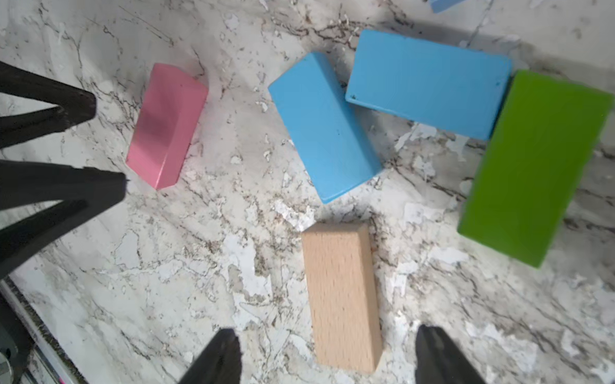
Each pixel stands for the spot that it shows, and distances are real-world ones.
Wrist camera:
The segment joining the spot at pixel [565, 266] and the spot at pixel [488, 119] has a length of 0.06 m.
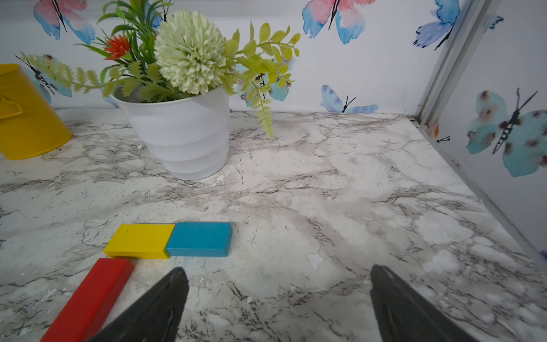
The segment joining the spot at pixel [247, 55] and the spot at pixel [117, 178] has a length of 0.25 m.
